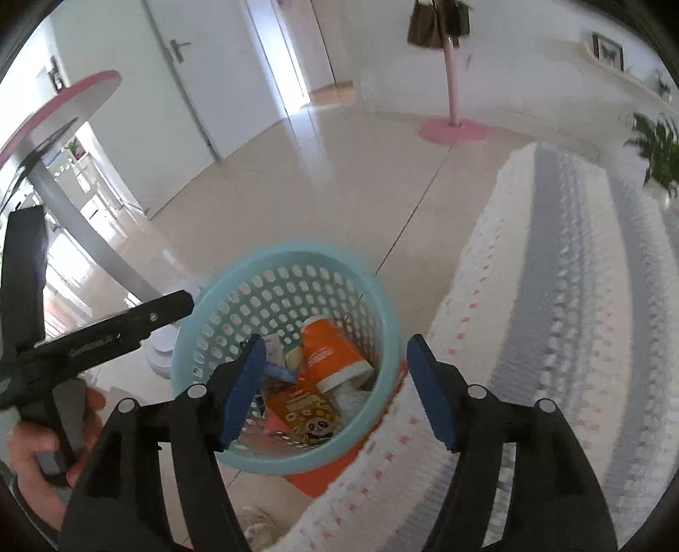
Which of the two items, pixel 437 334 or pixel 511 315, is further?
pixel 437 334

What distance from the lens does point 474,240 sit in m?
0.234

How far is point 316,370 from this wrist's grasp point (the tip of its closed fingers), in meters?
0.225

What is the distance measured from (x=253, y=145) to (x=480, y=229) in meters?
1.834

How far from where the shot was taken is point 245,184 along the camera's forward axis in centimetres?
124.8

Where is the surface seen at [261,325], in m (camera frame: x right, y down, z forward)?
(-0.126, 0.081, 0.406)

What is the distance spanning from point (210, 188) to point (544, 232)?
1582 mm

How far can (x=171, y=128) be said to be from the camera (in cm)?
125.3

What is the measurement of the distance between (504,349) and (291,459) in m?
0.187

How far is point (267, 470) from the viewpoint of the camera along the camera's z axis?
0.581 feet

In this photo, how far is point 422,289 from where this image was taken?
25.01 inches

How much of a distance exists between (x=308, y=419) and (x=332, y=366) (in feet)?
0.290

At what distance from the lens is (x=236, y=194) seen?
47.09 inches

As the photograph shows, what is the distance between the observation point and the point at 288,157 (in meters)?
1.317

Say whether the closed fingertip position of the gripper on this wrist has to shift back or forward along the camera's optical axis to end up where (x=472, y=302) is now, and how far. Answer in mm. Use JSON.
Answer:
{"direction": "forward", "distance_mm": 42}

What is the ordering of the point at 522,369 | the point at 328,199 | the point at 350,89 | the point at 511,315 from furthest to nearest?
the point at 350,89, the point at 328,199, the point at 511,315, the point at 522,369

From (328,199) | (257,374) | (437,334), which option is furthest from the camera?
(328,199)

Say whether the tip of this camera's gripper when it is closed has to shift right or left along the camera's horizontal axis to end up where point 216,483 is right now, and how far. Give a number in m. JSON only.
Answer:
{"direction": "left", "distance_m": 0.028}

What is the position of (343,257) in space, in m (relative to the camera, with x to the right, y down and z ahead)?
(0.005, -0.021, 0.301)

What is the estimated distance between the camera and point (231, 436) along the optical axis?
62 mm

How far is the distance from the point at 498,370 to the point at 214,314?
13.34 inches

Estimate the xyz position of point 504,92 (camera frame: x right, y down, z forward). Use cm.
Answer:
(88.3, -97.8, 92.6)

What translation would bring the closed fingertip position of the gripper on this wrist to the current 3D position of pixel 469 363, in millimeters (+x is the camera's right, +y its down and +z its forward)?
(79, 17, 12)

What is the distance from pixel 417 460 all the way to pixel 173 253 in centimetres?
123.7

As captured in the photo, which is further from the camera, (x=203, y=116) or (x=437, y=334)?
(x=203, y=116)

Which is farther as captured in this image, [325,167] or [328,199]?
[325,167]

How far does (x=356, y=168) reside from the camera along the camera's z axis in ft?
3.517
